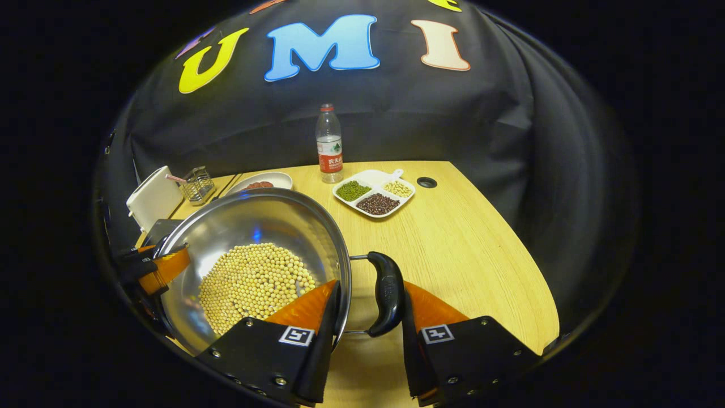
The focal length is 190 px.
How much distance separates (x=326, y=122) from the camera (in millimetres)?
367

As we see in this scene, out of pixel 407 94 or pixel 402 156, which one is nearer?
pixel 407 94

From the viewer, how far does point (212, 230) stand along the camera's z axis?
0.697ft

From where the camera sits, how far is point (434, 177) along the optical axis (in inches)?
18.42

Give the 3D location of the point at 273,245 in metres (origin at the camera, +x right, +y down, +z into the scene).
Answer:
(-0.129, 0.061, 0.236)

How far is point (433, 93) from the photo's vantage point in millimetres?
397

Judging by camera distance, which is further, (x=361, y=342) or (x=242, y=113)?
(x=242, y=113)

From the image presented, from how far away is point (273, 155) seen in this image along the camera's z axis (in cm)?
51.3

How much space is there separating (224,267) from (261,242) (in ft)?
0.265

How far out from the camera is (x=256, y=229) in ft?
0.788

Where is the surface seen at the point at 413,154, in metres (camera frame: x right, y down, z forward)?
(0.157, -0.191, 0.534)

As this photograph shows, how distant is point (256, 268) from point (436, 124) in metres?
0.585

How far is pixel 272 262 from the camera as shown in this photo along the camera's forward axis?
0.214 m

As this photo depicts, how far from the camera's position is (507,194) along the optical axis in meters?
0.551

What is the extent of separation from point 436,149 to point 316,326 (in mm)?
585

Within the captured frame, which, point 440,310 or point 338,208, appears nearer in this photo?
point 440,310

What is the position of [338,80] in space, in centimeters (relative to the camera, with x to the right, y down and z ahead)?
(-6.7, -39.3, 37.6)

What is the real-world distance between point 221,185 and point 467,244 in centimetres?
70.7

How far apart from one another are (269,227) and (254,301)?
121 millimetres

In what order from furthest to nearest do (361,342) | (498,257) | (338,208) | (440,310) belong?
1. (338,208)
2. (498,257)
3. (361,342)
4. (440,310)

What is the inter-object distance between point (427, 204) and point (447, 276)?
0.625ft

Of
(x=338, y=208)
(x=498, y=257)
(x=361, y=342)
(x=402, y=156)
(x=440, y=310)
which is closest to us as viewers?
(x=440, y=310)

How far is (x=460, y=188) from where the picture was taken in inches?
16.64
